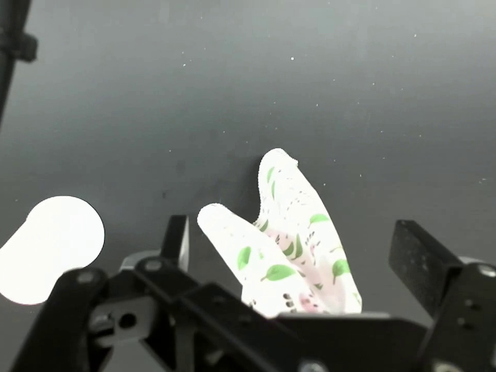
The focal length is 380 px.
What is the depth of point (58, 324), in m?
0.089
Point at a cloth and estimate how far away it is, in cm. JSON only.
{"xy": [302, 248], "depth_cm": 26.9}
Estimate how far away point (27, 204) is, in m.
0.433
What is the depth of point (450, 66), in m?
0.445
